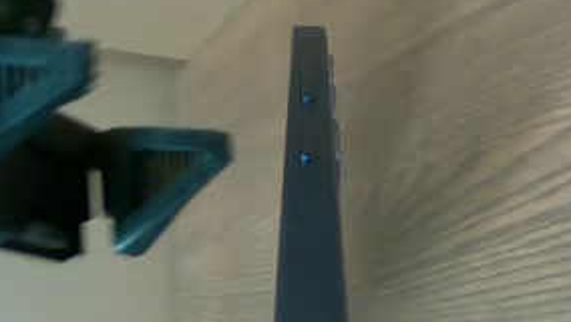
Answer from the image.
The phone located at x=310, y=232 has a depth from the camera of 3.9 in.
A string stretched from the phone located at x=310, y=232 to the spot at pixel x=63, y=222 would measure 9.9 in.
The distance separating the spot at pixel x=547, y=270 and the spot at pixel x=483, y=168 is roughly 3.2 in.
A string stretched from the spot at pixel x=366, y=270 to the spot at pixel x=93, y=3 would measure 19.2 in.
